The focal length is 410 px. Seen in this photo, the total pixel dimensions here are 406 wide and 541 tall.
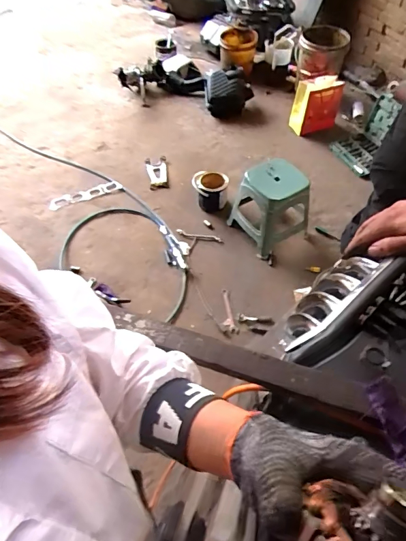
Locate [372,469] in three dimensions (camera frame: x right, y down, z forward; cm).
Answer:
(10.0, 11.7, 24.2)

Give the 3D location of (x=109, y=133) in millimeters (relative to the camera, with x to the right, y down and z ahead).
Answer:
(-571, -837, 2519)

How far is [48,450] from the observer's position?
0.270 metres

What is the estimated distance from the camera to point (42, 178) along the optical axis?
2232 mm

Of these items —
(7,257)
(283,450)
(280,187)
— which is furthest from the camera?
(280,187)

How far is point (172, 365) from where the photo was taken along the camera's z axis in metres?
0.413

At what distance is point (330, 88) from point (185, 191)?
1.052 meters

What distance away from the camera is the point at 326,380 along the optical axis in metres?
0.448

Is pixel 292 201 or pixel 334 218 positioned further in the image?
pixel 334 218

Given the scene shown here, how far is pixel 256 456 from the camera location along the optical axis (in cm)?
26.8

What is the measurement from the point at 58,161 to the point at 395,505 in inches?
92.83

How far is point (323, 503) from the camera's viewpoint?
8.39 inches

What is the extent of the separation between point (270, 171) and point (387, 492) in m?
1.745

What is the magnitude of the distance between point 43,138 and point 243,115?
120.2cm

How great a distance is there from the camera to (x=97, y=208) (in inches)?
83.26

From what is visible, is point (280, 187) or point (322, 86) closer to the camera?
point (280, 187)

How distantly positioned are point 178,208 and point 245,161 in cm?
52.1

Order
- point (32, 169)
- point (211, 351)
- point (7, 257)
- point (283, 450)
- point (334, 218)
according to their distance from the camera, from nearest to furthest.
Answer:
point (283, 450) < point (7, 257) < point (211, 351) < point (334, 218) < point (32, 169)

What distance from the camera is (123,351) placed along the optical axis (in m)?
0.421

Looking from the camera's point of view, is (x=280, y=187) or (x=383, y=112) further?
(x=383, y=112)

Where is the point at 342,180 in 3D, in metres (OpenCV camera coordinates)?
(0.803, -0.514, 2.369)

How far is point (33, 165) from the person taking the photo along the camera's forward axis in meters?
2.315

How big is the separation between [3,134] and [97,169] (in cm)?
67.4
